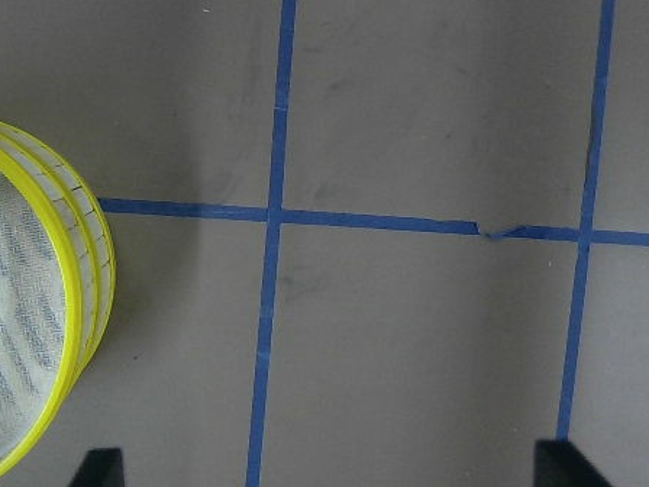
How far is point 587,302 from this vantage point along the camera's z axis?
52.9 centimetres

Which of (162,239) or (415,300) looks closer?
(162,239)

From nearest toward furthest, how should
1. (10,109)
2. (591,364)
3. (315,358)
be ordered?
(10,109) → (315,358) → (591,364)

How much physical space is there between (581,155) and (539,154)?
33 mm

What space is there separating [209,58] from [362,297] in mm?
206

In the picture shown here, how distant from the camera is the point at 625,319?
1.759 feet

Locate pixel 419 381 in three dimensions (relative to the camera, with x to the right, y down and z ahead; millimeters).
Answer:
(71, 104, 516)

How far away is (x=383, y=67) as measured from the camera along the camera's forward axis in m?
0.48

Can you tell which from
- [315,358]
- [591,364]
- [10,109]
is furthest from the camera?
[591,364]

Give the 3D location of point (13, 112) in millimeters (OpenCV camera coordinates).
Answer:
(-214, -90, 444)

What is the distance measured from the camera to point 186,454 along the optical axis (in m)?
0.49

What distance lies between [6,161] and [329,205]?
0.746 feet

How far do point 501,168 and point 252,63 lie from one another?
0.20 metres

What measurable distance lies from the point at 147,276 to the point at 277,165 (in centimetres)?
12.2

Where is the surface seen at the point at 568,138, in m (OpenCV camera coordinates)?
(0.182, -0.079, 0.509)

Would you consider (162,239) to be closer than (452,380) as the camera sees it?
Yes

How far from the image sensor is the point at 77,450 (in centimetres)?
48.2

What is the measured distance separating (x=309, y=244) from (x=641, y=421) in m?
0.30

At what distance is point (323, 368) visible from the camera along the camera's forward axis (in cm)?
50.3

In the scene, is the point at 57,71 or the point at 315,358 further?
the point at 315,358

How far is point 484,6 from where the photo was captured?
486 millimetres

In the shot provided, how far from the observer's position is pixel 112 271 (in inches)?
17.80

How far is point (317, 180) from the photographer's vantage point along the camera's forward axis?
0.48 metres
